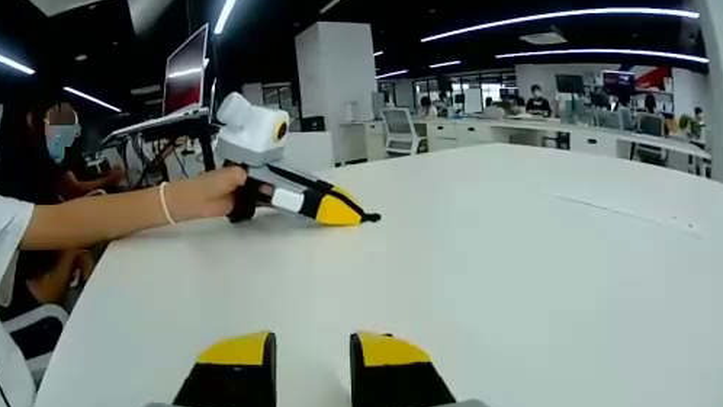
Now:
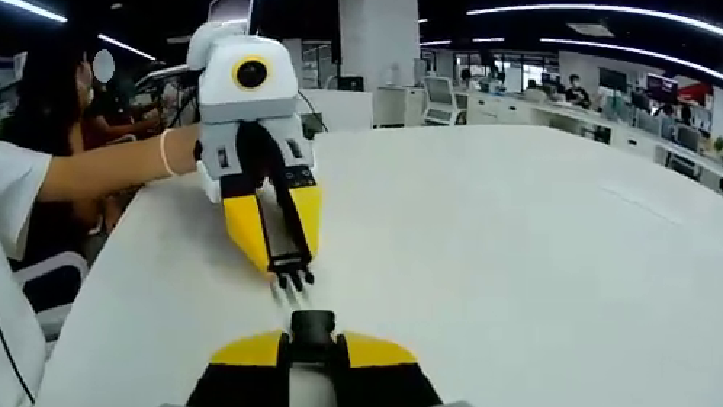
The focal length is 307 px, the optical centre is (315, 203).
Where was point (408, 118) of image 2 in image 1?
[370, 152]
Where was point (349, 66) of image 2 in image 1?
[309, 106]
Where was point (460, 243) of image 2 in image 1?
[389, 266]
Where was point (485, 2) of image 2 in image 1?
[439, 27]
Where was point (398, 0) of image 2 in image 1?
[353, 36]
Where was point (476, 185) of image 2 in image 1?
[415, 211]
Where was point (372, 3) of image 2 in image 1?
[327, 41]
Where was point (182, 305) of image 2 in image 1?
[149, 336]
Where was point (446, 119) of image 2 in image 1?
[407, 149]
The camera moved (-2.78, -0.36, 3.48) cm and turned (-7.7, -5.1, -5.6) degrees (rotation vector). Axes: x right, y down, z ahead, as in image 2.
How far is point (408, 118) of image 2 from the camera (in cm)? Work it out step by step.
Same point in image 1: (370, 152)
Lens distortion: small
Without the rotation = (370, 152) rotated by (7.7, 5.1, 5.6) degrees = (408, 114)
Disparity in y = 114 − 118 = -4 px, too small to triangulate
Depth by eye ≈ 392.2 cm
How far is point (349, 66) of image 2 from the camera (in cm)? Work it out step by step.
Same point in image 1: (309, 106)
Lens distortion: too large to triangulate
Depth by eye ≈ 492.7 cm
